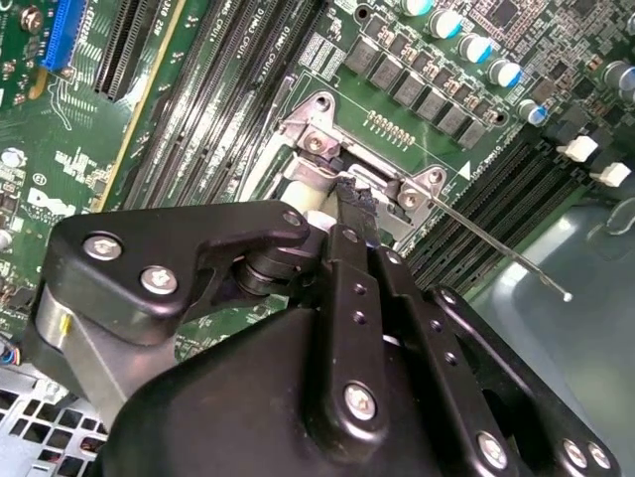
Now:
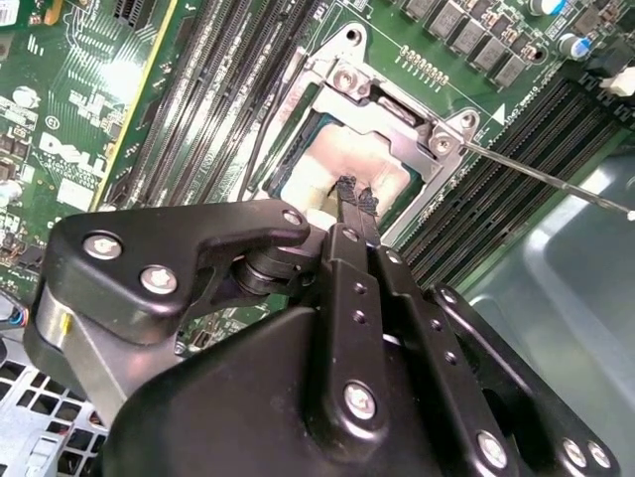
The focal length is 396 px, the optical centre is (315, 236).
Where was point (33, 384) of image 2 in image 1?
[25, 412]
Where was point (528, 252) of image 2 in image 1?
[497, 296]
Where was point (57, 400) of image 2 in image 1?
[48, 428]
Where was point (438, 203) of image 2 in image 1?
[409, 249]
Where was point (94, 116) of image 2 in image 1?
[79, 174]
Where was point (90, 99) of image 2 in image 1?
[75, 159]
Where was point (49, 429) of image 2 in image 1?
[40, 458]
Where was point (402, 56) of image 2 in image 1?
[370, 119]
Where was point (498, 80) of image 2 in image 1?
[461, 143]
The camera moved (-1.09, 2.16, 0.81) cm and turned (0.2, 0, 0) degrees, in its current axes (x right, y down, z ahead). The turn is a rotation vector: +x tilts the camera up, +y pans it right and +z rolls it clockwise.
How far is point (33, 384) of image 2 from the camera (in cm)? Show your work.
Match in image 1: (25, 412)
Lens distortion: small
Corrected for the turn = (25, 412) rotated by (-0.2, 0, 0) degrees = (25, 414)
Shift in y = 414 − 384 = 30 px
Pixels from centre = 414 − 236 = 178 px
Depth = (focal length × move down − pixels from centre × move ahead) / shift = (396 × 2.16 − 178 × 0.81) / 30 = (855.36 − 144.18) / 30 = 711.18 / 30 = 23.7 cm
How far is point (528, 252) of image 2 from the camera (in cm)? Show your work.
Match in image 1: (497, 296)
Lens distortion: small
Corrected for the turn = (497, 296) rotated by (-0.2, 0, 0) degrees = (497, 297)
Shift in y = 297 − 252 = 45 px
Pixels from centre = 297 − 236 = 61 px
Depth = (focal length × move down − pixels from centre × move ahead) / shift = (396 × 2.16 − 61 × 0.81) / 45 = (855.36 − 49.41) / 45 = 805.95 / 45 = 17.9 cm
